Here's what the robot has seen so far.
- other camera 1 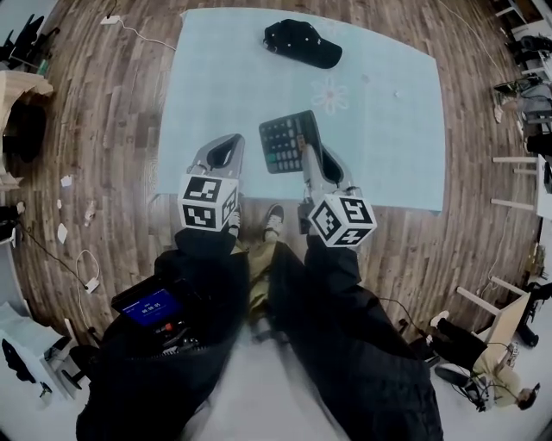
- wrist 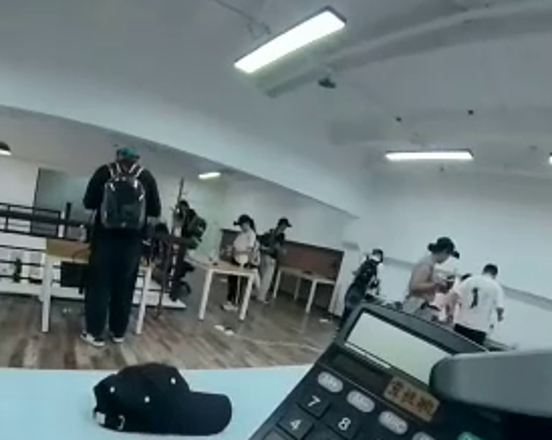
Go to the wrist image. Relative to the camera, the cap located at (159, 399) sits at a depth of forty-four centimetres.
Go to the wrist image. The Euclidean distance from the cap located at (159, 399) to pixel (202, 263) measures three hundred fifty-one centimetres.
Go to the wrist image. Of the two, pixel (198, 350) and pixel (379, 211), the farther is pixel (379, 211).
